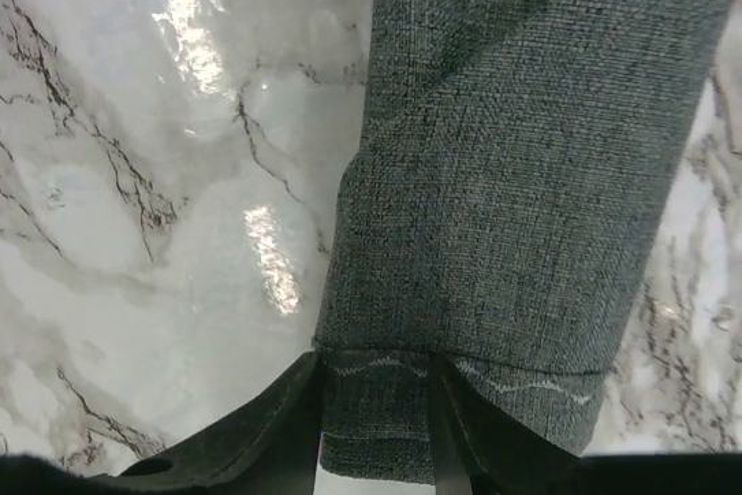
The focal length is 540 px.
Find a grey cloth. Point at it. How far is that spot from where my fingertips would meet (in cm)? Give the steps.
Where the fingertips would meet: pixel (373, 365), depth ≈ 14.9 cm
Grey cloth: pixel (533, 89), depth ≈ 12.5 cm
Ahead = object depth − fingertip depth = 12.5 − 14.9 = -2.4 cm
Right of the fingertips ≈ 3.8 cm
Down from the fingertips ≈ -6.7 cm
Straight-line distance = √(ahead² + right² + down²) = √((-2.4)² + 3.8² + (-6.7)²) = 8.1 cm
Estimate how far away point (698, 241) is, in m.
0.163
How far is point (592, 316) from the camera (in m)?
0.148
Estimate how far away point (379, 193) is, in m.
0.133
